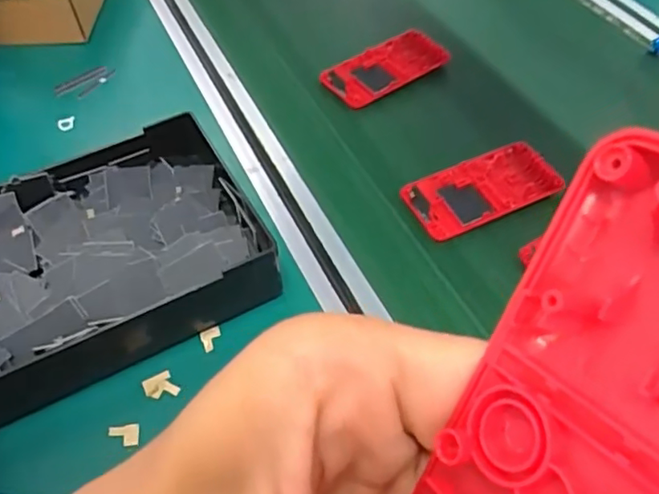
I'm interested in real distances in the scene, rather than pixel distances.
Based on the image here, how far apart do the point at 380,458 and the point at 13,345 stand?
32.1 cm

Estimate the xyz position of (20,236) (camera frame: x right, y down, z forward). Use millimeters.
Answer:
(-209, -7, 407)

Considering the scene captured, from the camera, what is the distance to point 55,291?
1.252 ft

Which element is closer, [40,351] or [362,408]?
[362,408]

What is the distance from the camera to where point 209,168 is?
459 millimetres

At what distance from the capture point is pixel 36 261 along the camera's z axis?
1.300ft

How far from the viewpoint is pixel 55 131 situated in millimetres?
554

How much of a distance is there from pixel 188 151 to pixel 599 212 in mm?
420

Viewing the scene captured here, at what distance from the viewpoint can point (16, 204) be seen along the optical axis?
17.15 inches

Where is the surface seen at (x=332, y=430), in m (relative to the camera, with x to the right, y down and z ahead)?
(0.001, 0.034, 0.112)

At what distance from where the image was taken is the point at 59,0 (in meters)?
0.60

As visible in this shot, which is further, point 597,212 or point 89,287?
point 89,287

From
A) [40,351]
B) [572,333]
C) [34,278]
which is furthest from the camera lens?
[34,278]

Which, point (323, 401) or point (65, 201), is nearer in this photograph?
point (323, 401)

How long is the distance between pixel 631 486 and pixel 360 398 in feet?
0.15

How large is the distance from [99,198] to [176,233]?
6.4 cm

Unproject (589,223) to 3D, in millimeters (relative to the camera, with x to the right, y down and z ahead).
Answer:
(45, -4, 103)

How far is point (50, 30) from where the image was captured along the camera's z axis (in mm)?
618

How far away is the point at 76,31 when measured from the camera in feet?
2.04

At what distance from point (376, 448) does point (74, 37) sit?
63.4cm

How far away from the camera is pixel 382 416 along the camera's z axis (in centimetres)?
11.3

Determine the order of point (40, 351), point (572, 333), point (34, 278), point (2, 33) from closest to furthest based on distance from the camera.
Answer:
point (572, 333)
point (40, 351)
point (34, 278)
point (2, 33)

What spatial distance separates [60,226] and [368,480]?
0.35 meters
